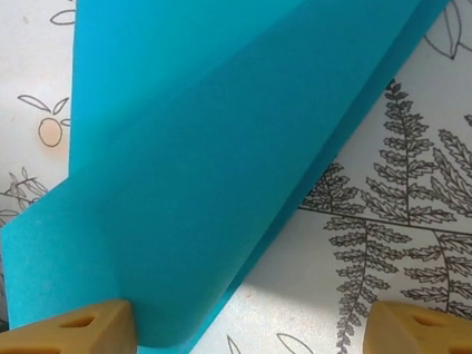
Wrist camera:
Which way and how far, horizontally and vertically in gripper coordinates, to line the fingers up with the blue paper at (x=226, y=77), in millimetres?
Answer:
left 5 / up 50
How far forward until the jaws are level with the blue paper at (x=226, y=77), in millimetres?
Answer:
10
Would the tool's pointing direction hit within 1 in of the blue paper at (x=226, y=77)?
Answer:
no
